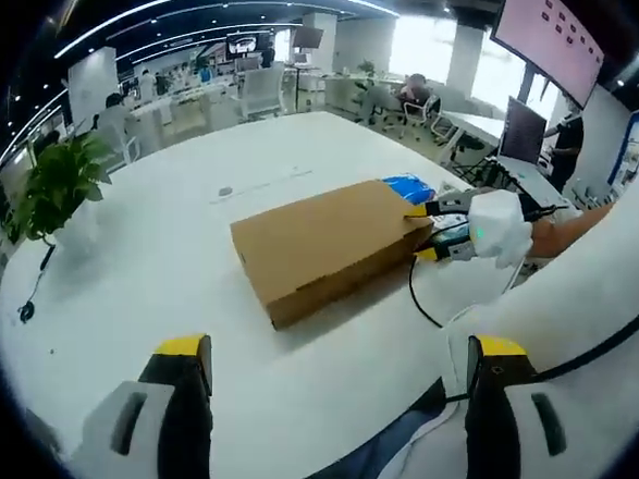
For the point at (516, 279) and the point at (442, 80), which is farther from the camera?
The point at (442, 80)
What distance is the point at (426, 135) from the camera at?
Around 2.99 m
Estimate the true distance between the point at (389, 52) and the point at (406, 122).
Around 2.48 m
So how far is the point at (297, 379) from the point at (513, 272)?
Around 0.51 m
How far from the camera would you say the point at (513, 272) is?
Around 0.39 m
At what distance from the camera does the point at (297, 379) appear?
Around 0.27 m
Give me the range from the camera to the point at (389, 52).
Around 3.62 m
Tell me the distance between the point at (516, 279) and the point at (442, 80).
Around 4.75 m
